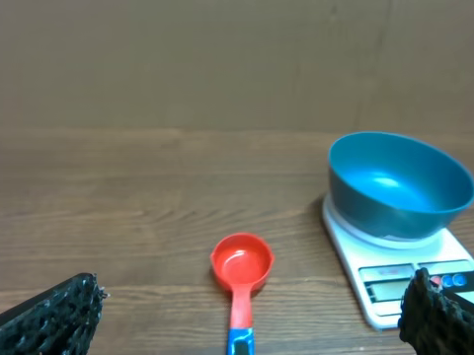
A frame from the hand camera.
<question>Tell the distance of the fingers tips to the white scale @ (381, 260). Measure in metres. A rough figure will do. Tell me briefly.</question>
<answer>The gap is 0.31 m.</answer>
<question>Estimate the left/right move needed to align the gripper with the bowl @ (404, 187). Measure in metres. A rough figure will do. Tell me briefly.</question>
<answer>0.20 m right to line up with the bowl.</answer>
<question>Do we move right or left to line up with the scoop @ (241, 256)? Tell me briefly.</question>
<answer>Left.</answer>
<question>Where along the depth axis is the bowl, counting from the camera, in metres? A rough figure will do. Tell me briefly.</question>
<answer>Depth: 0.44 m.</answer>
